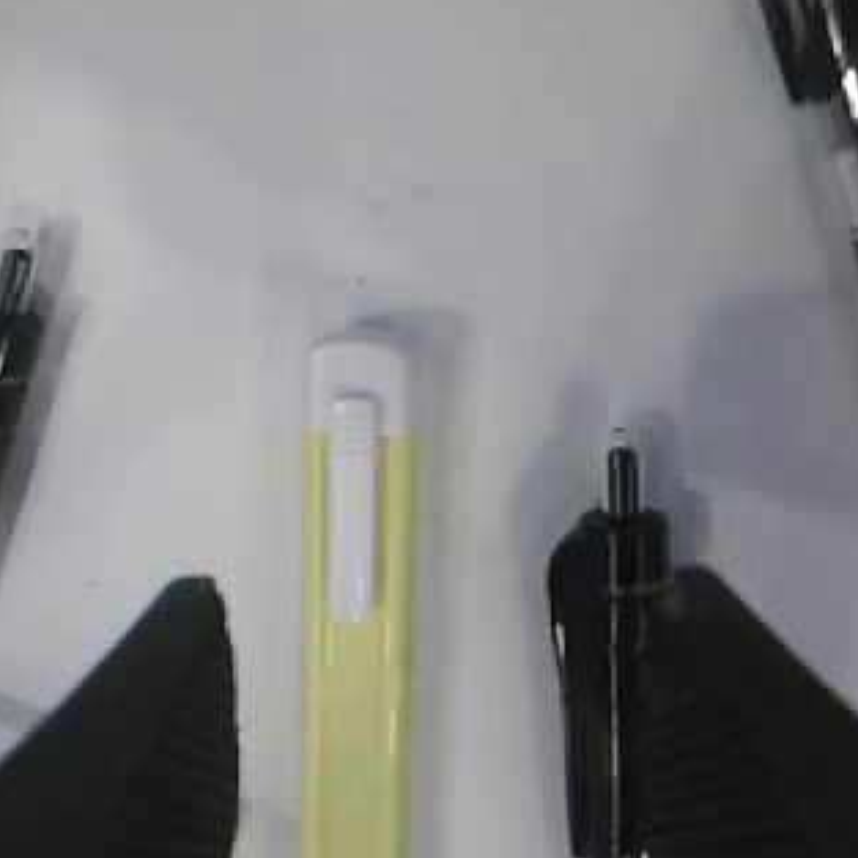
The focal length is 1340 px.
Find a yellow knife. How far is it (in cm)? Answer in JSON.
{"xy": [363, 738], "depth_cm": 18.1}
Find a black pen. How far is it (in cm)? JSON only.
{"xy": [612, 768], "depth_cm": 17.8}
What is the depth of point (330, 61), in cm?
17.7
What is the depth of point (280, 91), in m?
0.179
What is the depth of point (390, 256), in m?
0.180
